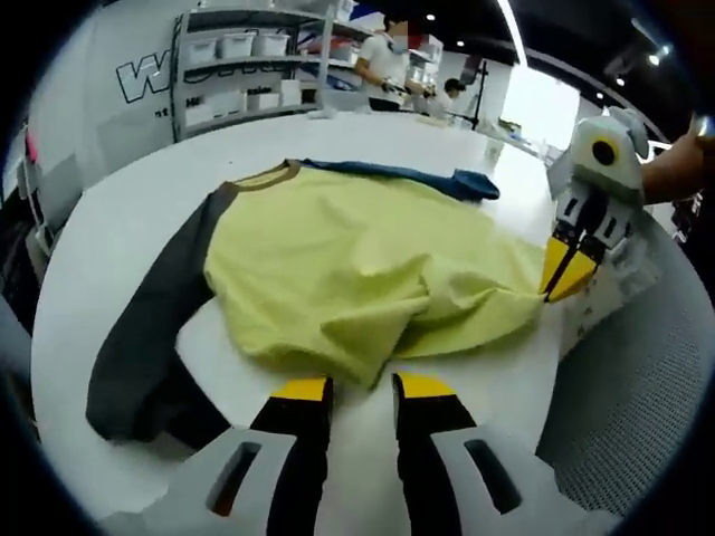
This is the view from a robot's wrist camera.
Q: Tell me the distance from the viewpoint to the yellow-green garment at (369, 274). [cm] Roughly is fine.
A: approx. 17 cm
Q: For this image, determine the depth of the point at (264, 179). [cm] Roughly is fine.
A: approx. 33 cm
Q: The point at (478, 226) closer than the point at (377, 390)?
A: no
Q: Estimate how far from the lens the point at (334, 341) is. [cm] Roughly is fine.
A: approx. 12 cm
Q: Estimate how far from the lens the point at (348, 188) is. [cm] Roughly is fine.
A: approx. 32 cm
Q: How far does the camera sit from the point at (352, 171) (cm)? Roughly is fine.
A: approx. 37 cm
